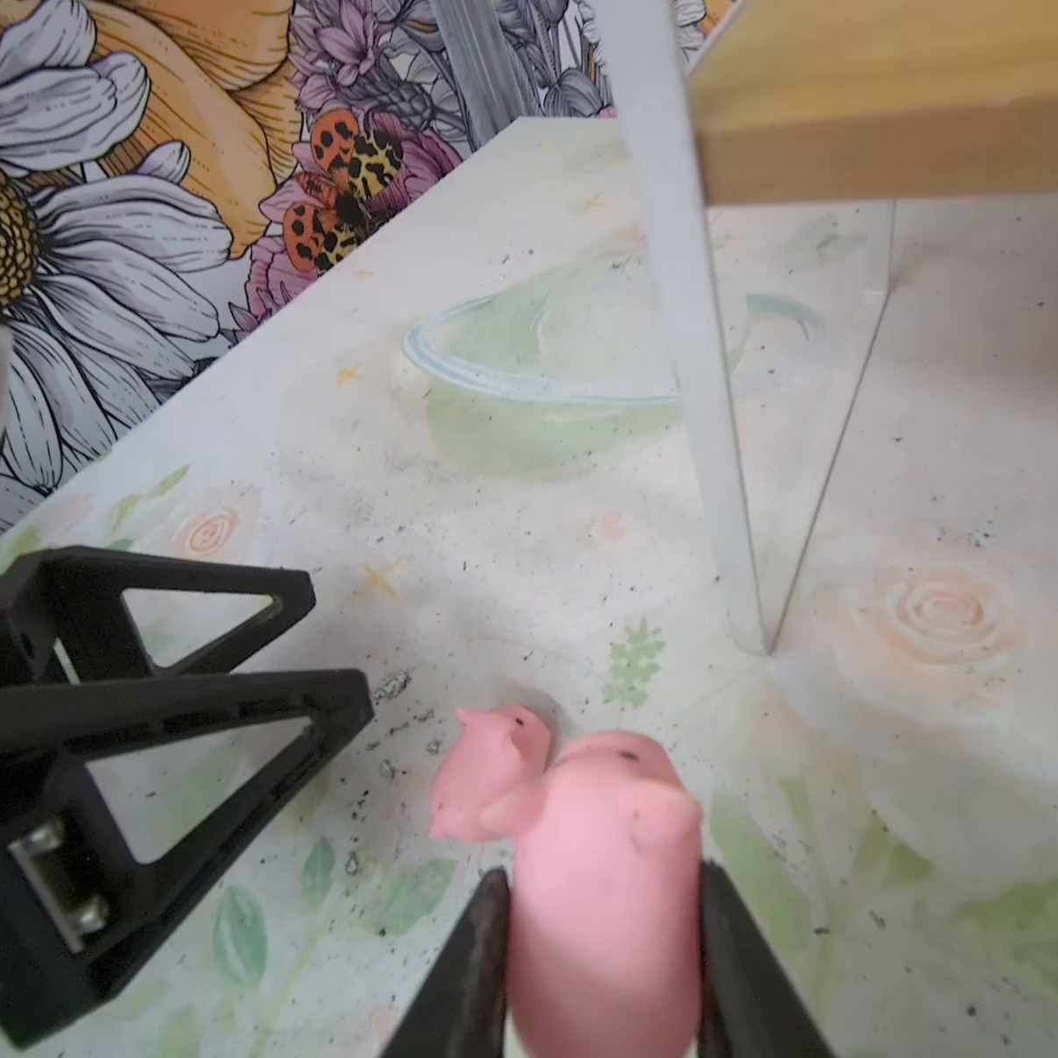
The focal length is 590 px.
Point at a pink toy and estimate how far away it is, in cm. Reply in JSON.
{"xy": [604, 824], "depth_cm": 8.5}
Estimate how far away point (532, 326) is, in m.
0.380
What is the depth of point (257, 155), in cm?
49.9
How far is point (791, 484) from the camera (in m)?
0.256
